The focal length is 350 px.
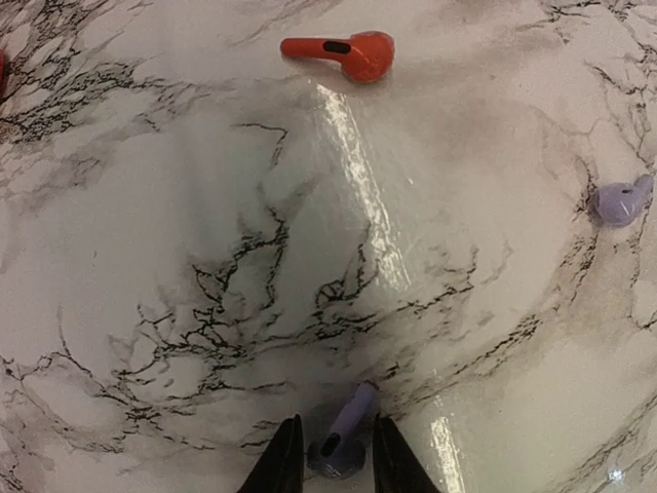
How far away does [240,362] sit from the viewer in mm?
97

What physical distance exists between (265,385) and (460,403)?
0.196 feet

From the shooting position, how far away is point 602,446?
0.095 metres

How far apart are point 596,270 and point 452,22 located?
0.096m

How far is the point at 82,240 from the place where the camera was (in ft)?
0.318

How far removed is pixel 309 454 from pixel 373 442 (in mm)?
20

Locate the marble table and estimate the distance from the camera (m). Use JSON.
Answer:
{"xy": [205, 257], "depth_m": 0.096}

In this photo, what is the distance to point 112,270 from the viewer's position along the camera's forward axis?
9.7 cm

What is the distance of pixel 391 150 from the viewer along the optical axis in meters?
0.094

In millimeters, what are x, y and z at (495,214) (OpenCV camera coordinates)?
(47, -12, 94)

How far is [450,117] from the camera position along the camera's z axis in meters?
0.093

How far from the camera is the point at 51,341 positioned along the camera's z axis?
0.098 meters

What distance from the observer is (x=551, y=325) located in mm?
94

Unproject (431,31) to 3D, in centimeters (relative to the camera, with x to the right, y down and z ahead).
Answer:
(3.1, -7.1, 9.3)

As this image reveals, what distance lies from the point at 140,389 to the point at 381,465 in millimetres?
81
